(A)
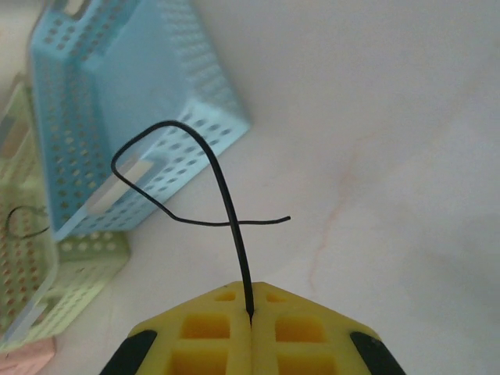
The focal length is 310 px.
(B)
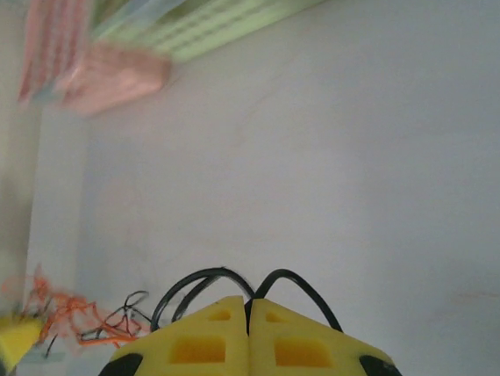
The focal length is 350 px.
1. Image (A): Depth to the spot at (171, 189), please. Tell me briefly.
30.0 cm, roughly.
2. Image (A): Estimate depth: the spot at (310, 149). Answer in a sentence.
It's roughly 23.0 cm from the lens.
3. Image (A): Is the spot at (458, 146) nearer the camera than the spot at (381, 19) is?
yep
